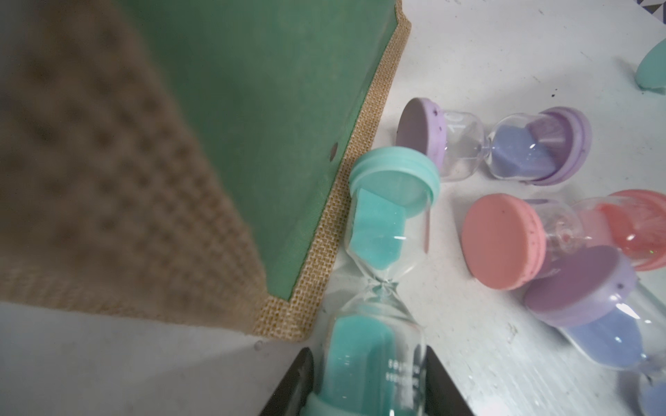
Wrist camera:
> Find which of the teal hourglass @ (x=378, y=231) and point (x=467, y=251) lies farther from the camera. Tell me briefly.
Between the teal hourglass @ (x=378, y=231) and point (x=467, y=251), the more distant from the lens is point (x=467, y=251).
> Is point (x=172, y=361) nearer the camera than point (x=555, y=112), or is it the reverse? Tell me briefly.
Of point (x=172, y=361) and point (x=555, y=112), the one in front from the camera's view is point (x=172, y=361).
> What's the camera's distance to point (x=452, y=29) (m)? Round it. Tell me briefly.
The distance between the lens and point (x=452, y=29) is 0.24 m.
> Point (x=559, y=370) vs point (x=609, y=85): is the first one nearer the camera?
yes
